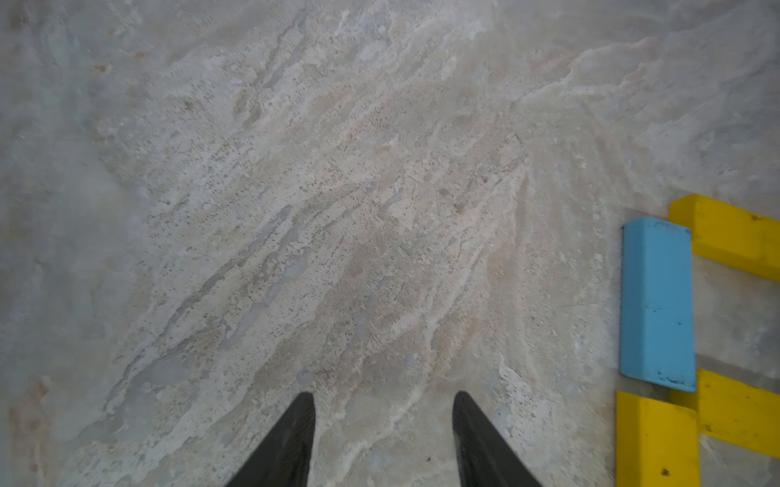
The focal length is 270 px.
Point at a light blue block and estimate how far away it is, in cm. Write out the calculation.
Position in the image: (656, 307)
Edge pixels: (658, 219), (658, 384)
Size in pixels = 384 - 219 = 165 px
Actual size ≈ 8.6 cm
Distance = focal length · actual size / size in pixels = 270 · 8.6 / 165 = 14.1 cm
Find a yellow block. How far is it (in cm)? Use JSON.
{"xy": [656, 452], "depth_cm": 13.3}
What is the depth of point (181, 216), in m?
0.16
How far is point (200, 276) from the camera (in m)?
0.15
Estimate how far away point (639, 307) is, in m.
0.15
